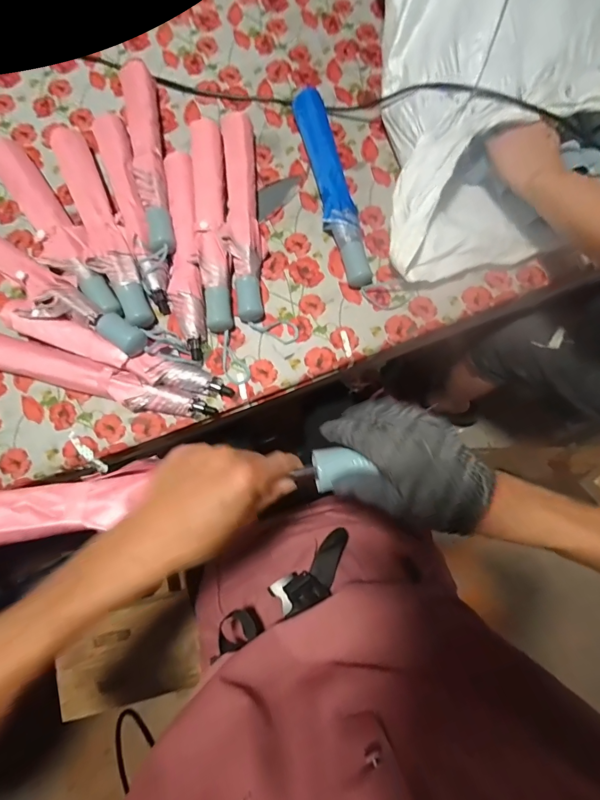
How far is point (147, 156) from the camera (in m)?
0.565
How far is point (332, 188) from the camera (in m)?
0.577
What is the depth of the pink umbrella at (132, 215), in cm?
57.5
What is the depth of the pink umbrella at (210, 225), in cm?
58.1
